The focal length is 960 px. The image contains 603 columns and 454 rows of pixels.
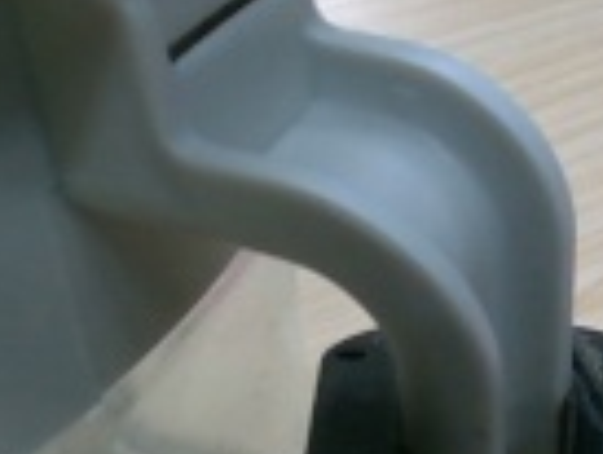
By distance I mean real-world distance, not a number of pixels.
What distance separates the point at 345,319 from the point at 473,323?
0.423ft

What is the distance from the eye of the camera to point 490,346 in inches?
2.91

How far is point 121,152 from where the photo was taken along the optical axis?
0.069 meters

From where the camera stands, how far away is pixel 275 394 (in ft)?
0.605

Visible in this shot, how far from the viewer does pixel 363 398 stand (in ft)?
0.287

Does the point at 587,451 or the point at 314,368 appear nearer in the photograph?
the point at 587,451

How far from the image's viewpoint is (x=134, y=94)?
0.066 metres

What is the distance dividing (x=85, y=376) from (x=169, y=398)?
0.361 ft

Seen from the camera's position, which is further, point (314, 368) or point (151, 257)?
point (314, 368)

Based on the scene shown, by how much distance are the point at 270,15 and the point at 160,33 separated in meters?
0.013

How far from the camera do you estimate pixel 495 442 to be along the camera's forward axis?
0.077m

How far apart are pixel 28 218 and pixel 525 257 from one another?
41mm

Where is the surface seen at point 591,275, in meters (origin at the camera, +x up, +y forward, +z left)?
(-0.011, 0.204, -0.064)

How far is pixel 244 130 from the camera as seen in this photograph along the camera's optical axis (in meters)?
0.076

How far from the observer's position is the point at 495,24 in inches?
12.55

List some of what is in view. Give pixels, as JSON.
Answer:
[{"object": "grey handle", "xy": [477, 297]}]

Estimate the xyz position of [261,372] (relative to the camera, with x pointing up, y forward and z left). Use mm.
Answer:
(-29, 190, 7)
